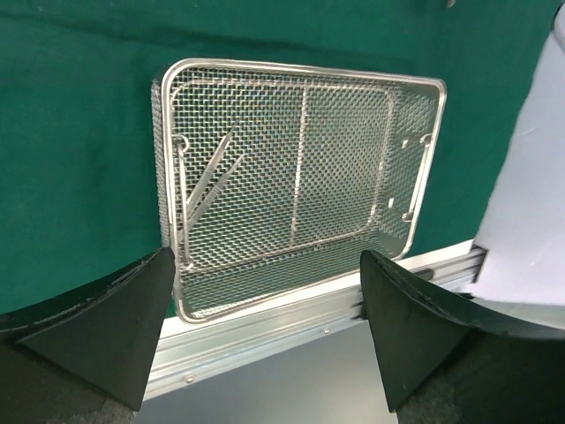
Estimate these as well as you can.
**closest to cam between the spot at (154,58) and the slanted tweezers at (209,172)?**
The spot at (154,58) is closest.

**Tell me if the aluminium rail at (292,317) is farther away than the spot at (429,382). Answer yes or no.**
yes

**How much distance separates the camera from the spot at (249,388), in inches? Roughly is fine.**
21 in.

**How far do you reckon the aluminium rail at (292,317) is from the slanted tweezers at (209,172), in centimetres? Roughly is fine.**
That's roughly 28 cm.

